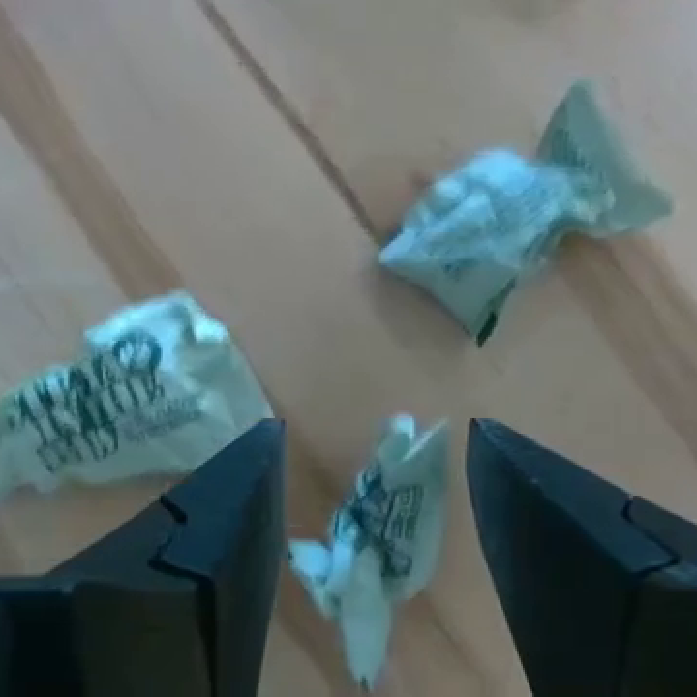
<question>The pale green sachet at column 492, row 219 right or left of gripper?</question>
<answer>right</answer>
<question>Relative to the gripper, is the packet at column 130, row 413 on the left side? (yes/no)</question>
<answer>yes</answer>
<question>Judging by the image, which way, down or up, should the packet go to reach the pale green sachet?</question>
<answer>up</answer>
